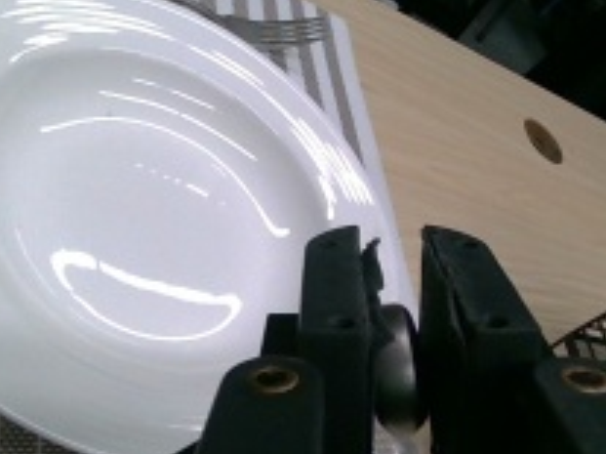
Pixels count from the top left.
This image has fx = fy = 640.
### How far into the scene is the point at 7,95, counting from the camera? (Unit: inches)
Looks like 9.5 in.

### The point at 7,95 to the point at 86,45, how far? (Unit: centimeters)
Approximately 4.2 cm.

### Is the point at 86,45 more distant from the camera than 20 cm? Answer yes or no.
yes

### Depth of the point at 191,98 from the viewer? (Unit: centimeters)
It's roughly 29.8 cm from the lens.

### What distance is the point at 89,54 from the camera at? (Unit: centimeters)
Around 26.8 cm.

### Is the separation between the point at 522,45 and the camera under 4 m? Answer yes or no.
yes

